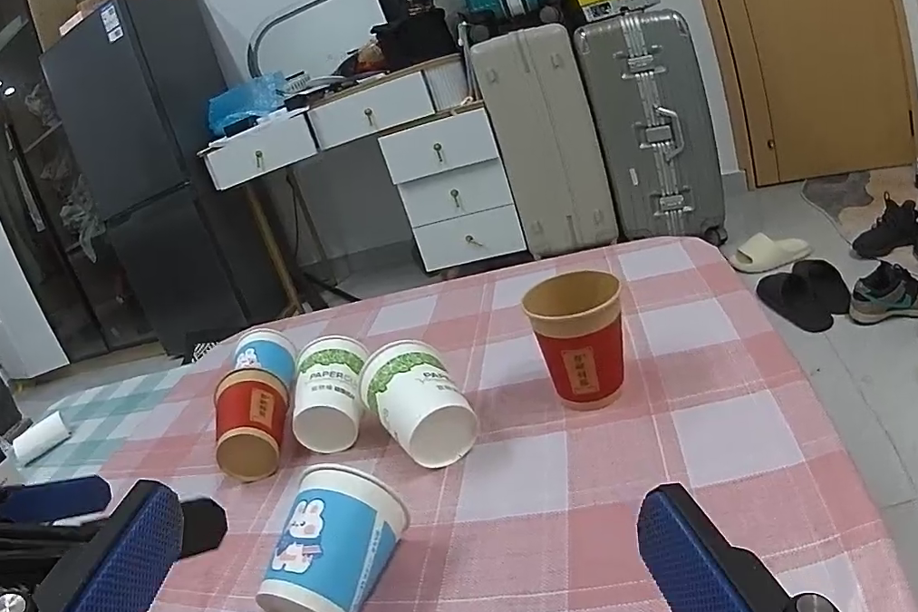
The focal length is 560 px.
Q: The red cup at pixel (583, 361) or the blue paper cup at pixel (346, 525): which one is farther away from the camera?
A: the red cup
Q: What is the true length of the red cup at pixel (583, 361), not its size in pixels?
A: 10.3 cm
